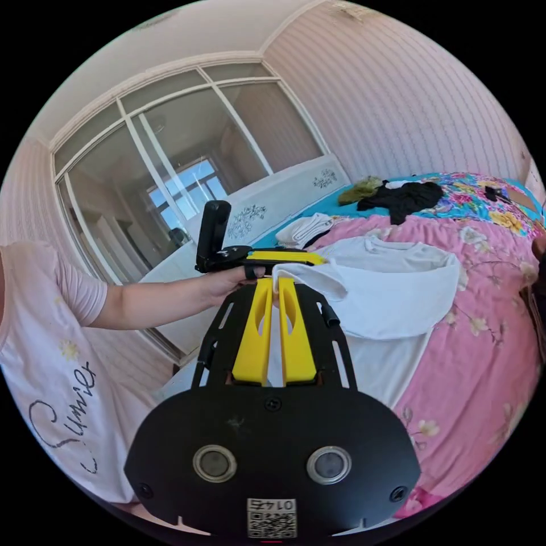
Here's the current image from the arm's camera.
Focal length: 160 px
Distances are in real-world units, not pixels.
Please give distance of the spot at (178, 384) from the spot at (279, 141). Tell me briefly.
Just about 2.75 metres.
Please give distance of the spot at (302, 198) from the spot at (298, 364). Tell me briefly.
Just about 1.59 metres.
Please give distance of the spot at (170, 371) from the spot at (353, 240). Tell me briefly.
Just about 1.83 metres.
